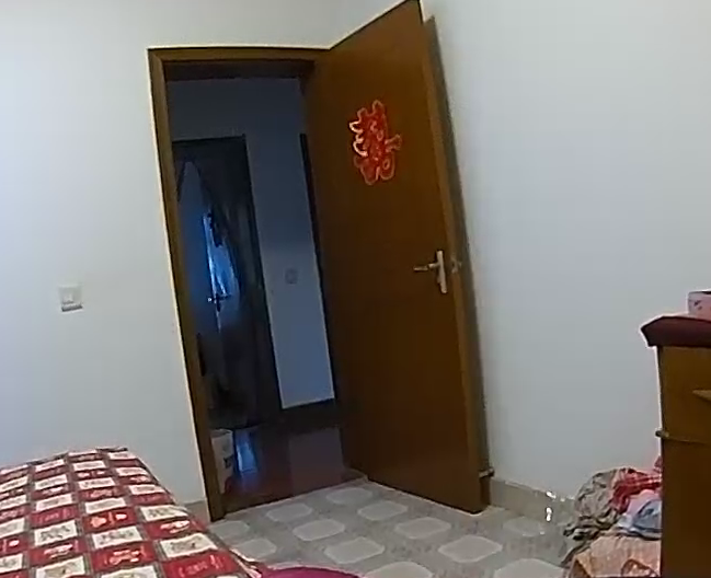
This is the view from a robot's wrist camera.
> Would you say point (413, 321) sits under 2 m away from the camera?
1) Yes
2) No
2
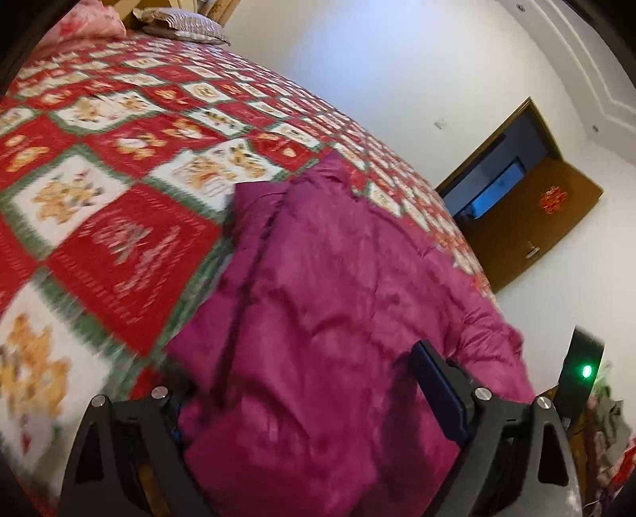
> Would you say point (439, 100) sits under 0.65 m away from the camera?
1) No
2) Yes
1
